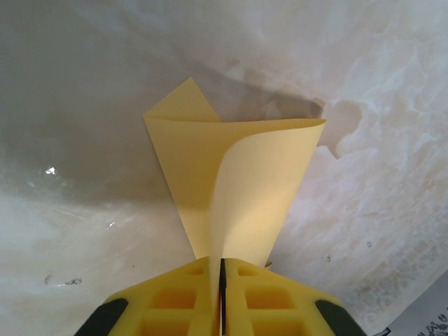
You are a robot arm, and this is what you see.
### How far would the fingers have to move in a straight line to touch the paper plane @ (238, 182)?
3.4 cm

